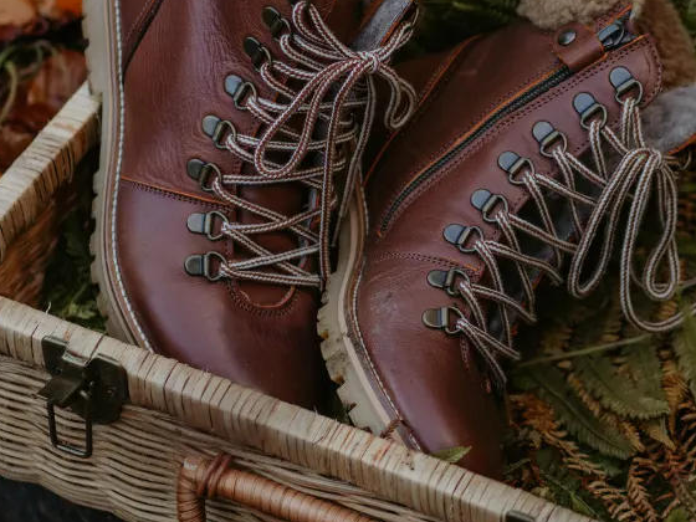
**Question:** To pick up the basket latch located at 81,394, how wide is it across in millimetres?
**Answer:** 38 mm

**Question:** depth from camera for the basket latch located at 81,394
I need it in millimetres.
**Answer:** 1004 mm

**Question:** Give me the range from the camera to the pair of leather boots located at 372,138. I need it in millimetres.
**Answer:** 1143 mm

